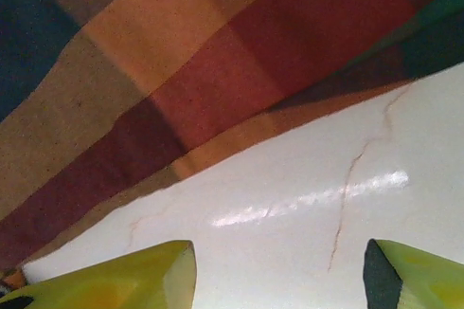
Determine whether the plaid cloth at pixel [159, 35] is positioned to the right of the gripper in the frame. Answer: no
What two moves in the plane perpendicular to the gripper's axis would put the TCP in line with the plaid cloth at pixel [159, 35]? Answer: left by 47 millimeters; up by 39 millimeters
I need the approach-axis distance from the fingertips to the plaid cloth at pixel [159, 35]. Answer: approx. 74 millimeters
